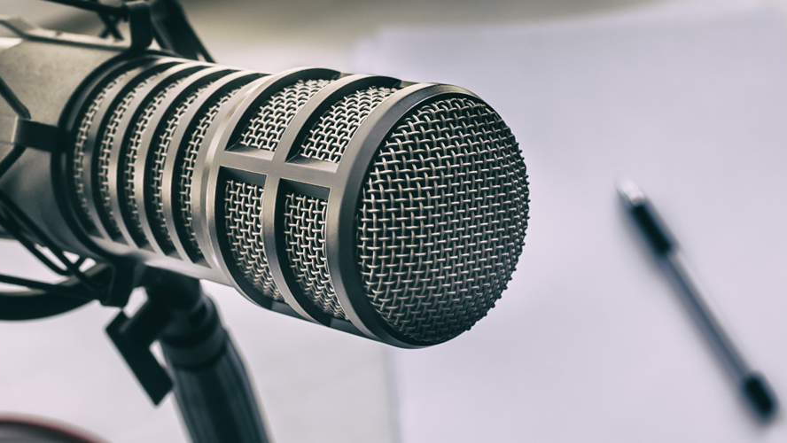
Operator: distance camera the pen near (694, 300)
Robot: 40.3 centimetres.
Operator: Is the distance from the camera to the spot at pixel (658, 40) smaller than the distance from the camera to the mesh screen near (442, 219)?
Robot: No.
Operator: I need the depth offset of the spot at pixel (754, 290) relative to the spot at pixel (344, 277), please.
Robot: 28.0 centimetres.
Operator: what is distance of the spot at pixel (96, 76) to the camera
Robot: 19.6 centimetres.
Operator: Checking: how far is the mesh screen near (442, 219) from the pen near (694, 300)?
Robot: 29.8 centimetres.
